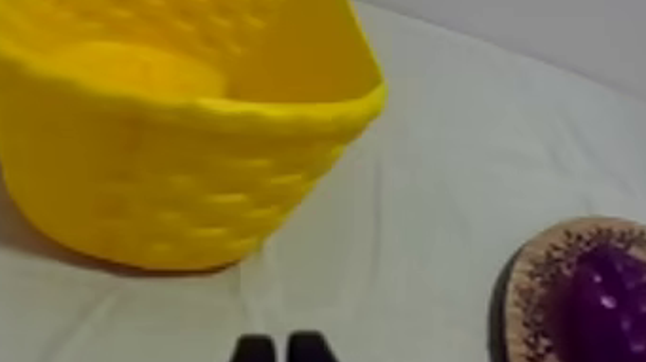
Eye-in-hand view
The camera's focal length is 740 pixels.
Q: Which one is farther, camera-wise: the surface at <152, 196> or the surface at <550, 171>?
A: the surface at <550, 171>
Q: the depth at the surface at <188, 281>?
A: 0.361 m
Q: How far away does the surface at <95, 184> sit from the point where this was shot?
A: 0.301 m
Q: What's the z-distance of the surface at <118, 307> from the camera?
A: 0.329 m
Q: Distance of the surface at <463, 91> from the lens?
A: 0.656 m
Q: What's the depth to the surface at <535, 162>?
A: 0.593 m
